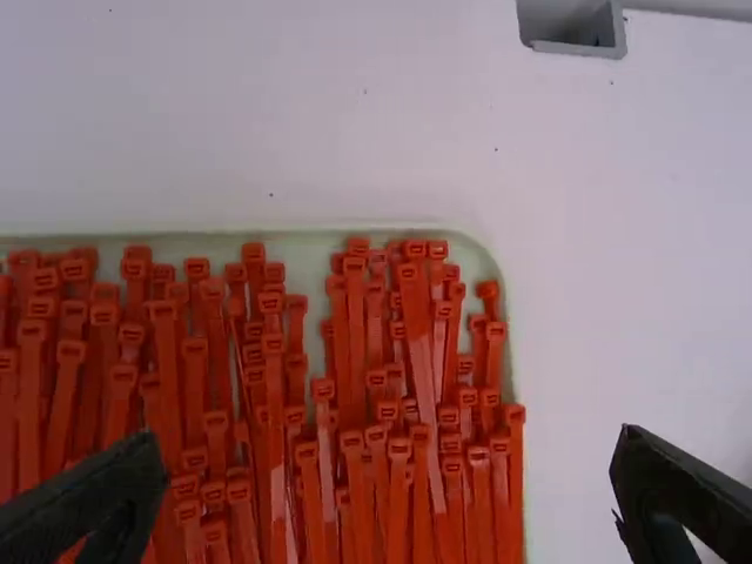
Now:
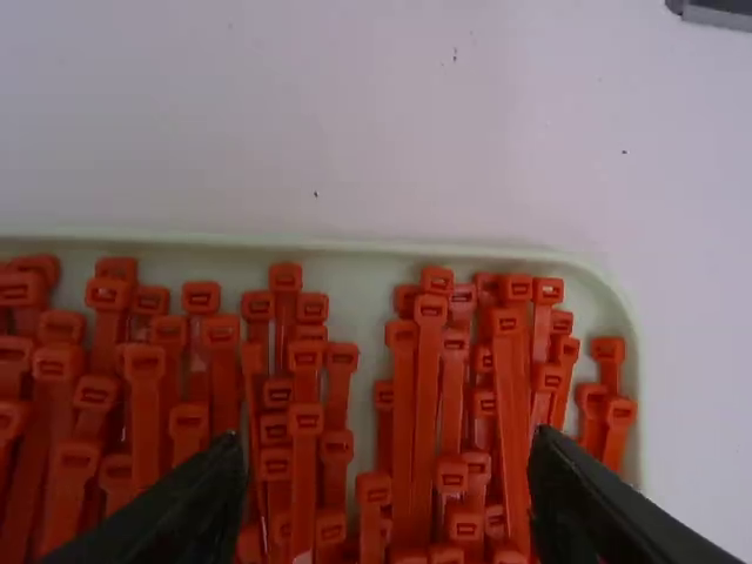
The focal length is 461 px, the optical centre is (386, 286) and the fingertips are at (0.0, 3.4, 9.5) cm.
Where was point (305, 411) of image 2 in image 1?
[272, 338]
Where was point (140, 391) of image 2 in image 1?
[161, 330]
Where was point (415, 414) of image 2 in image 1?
[348, 338]
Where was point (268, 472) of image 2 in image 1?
[250, 381]
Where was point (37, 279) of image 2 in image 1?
[86, 262]
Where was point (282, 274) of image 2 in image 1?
[251, 250]
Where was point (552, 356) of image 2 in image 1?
[446, 296]
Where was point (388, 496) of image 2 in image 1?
[332, 392]
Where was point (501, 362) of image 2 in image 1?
[406, 300]
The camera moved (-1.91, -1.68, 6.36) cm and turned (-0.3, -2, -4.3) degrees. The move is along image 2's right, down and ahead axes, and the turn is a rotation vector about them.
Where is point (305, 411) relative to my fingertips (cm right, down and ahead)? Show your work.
In image 1: (272, 338)
Lens distortion: small
With the camera's turn undone = (272, 338) rotated by (0.3, 2, 4.3) degrees = (286, 327)
Disparity in y = 327 - 411 = -84 px
Pixels from centre = 327 - 286 = 41 px
Depth = (focal length * move down - pixels from centre * move ahead) / disparity = (461 * (-1.68) - 41 * 6.36) / (-84) = (-774.48 - 260.76) / (-84) = -1035.24 / (-84) = 12.3 cm
Right of the camera = (x - centre x) * depth / focal length = (305 - 386) * 12.3 / 461 = -2.2 cm
Down from the camera = (y - centre y) * depth / focal length = (411 - 286) * 12.3 / 461 = 3.3 cm
From the fingertips = (right, down, depth) - fingertips = (-2.2, 3.3, 12.3) - (0.0, 3.4, 9.5) = (-2.2, -0.1, 2.8) cm
Would closing now pinch that exact spot? no
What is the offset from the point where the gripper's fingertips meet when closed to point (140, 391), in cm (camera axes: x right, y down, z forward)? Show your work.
In image 1: (161, 330)
Lens distortion: small
With the camera's turn undone = (161, 330) rotated by (0.3, 2, 4.3) degrees = (178, 311)
Disparity in y = 311 - 391 = -80 px
Pixels from centre = 311 - 286 = 25 px
Depth = (focal length * move down - pixels from centre * move ahead) / disparity = (461 * (-1.68) - 25 * 6.36) / (-80) = (-774.48 - 159) / (-80) = -933.48 / (-80) = 11.7 cm
Right of the camera = (x - centre x) * depth / focal length = (140 - 386) * 11.7 / 461 = -6.2 cm
Down from the camera = (y - centre y) * depth / focal length = (391 - 286) * 11.7 / 461 = 2.7 cm
From the fingertips = (right, down, depth) - fingertips = (-6.2, 2.7, 11.7) - (0.0, 3.4, 9.5) = (-6.2, -0.7, 2.2) cm
Would closing now pinch that exact spot? no
